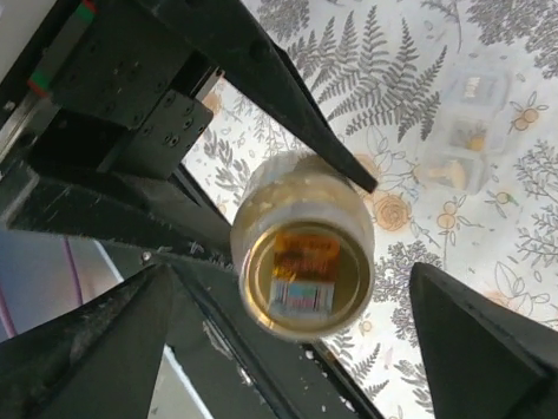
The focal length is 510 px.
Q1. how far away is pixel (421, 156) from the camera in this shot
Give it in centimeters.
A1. Maybe 38.0 cm.

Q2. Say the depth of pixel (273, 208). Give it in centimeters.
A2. About 15.9 cm.

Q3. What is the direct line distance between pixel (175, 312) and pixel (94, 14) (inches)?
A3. Estimated: 15.4 in.

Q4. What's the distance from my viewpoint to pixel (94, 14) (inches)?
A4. 5.6 in from the camera.

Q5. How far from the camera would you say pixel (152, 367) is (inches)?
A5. 5.1 in.

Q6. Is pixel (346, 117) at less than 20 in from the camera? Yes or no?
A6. Yes.

